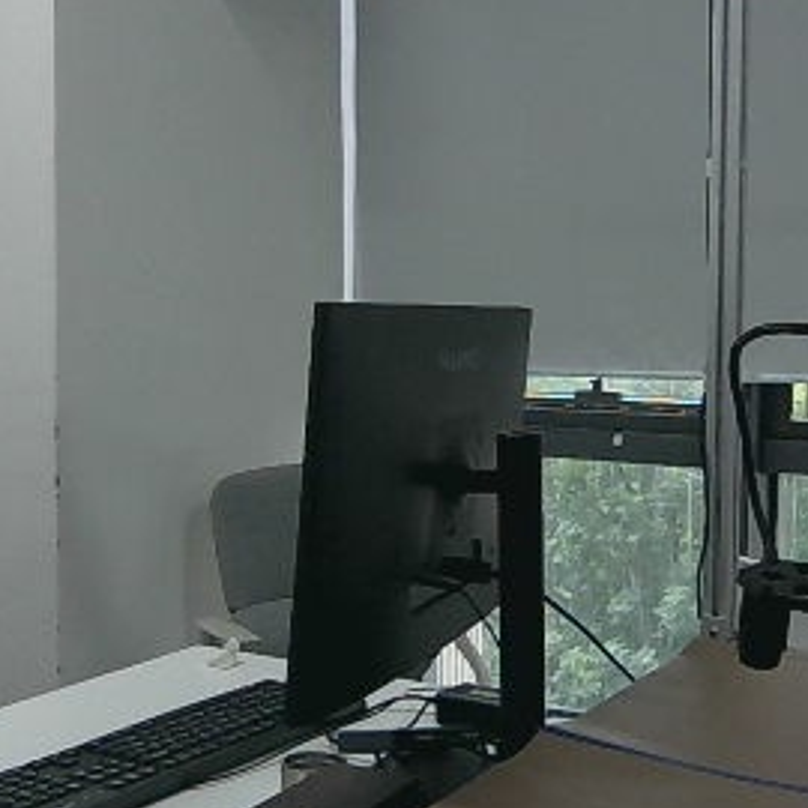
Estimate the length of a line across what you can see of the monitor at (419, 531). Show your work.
Physical size ≈ 32.0 cm
Edge pixels: (416, 675), (426, 307)
Apparent size = √((426 − 416)² + (675 − 307)²) = 368 px
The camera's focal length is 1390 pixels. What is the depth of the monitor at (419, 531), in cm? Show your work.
Depth = focal length × physical size ÷ apparent size = 1390 × 32.0 ÷ 368 = 120.9 cm
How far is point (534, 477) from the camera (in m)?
1.24
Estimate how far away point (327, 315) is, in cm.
100.6
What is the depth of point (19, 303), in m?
2.30
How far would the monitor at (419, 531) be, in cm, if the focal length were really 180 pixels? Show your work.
Depth = focal length × physical size ÷ apparent size = 180 × 32.0 ÷ 368 = 15.7 cm
